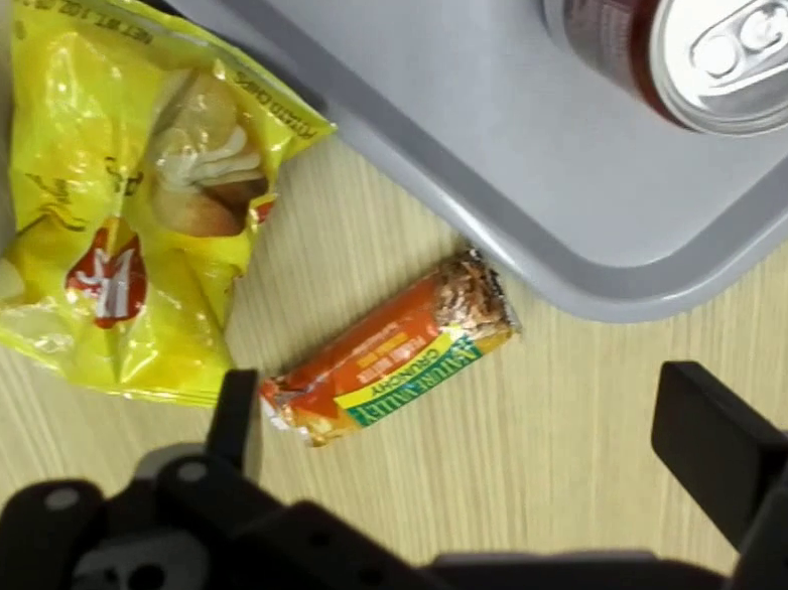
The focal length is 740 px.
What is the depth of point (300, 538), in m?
0.090
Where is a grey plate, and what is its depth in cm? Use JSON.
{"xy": [629, 207], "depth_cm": 31.4}
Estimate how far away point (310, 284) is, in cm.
33.5
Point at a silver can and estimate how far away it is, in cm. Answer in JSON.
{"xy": [732, 36], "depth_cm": 18.0}
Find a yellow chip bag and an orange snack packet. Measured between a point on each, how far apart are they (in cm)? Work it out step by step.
Yellow chip bag: at (158, 127), depth ≈ 25.4 cm
Orange snack packet: at (445, 321), depth ≈ 31.6 cm
Offset in the image plane ≈ 12.9 cm
Depth offset = 31.6 − 25.4 = 6.2 cm
Distance = √(offset in the image plane² + depth offset²) = √(12.9² + 6.2²) = 14.3 cm
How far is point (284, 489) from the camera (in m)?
0.396
